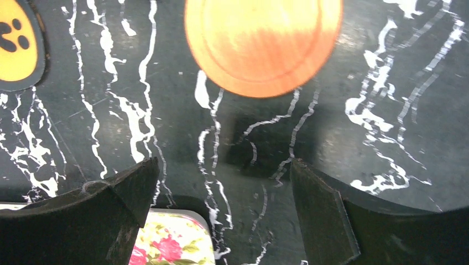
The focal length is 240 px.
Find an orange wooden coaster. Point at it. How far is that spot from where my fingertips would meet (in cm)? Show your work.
Where the fingertips would meet: at (222, 163), depth ≈ 14.9 cm
Orange wooden coaster: at (262, 47), depth ≈ 14.2 cm
Ahead = object depth − fingertip depth = 14.2 − 14.9 = -0.7 cm
Right of the fingertips ≈ 2.5 cm
Down from the fingertips ≈ -7.0 cm
Total distance = √(ahead² + right² + down²) = √((-0.7)² + 2.5² + (-7.0)²) = 7.5 cm
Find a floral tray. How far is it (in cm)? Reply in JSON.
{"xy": [171, 243], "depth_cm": 20.6}
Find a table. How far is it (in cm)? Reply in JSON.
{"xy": [387, 83], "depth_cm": 14.2}
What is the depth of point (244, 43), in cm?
14.3
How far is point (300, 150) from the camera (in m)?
0.164
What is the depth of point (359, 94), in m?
0.147
